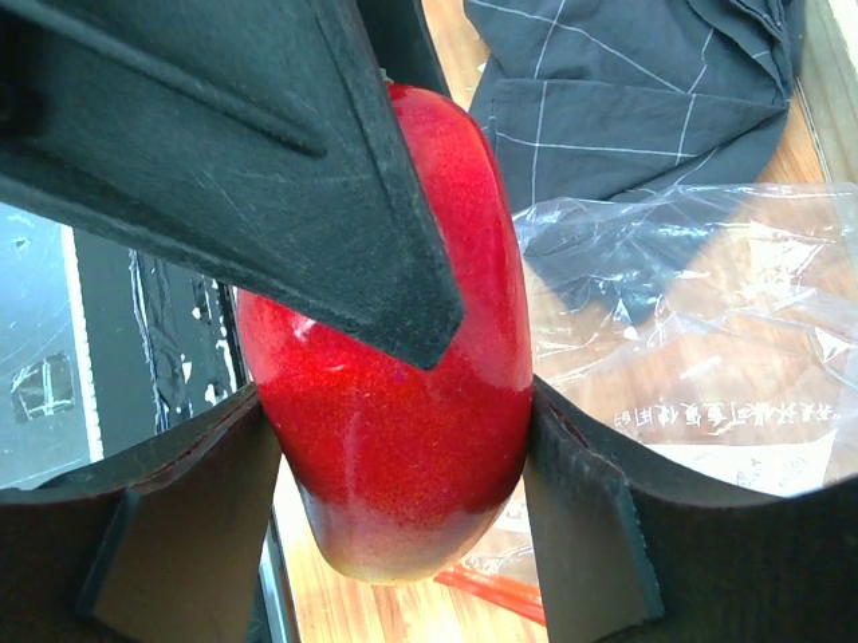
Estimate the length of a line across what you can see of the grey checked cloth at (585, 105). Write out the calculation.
Physical size ≈ 18.9 cm
Edges: (472, 105), (788, 105)
Apparent size = 788 − 472 = 316 px
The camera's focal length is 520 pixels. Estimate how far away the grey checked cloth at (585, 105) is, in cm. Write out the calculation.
Distance from the camera = focal length × physical size ÷ apparent size = 520 × 18.9 ÷ 316 = 31.1 cm
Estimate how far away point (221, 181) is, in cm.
7.7
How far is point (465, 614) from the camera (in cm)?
32.5
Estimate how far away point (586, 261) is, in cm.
28.3
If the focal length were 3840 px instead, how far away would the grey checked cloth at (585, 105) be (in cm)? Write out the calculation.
Distance from the camera = focal length × physical size ÷ apparent size = 3840 × 18.9 ÷ 316 = 229.7 cm
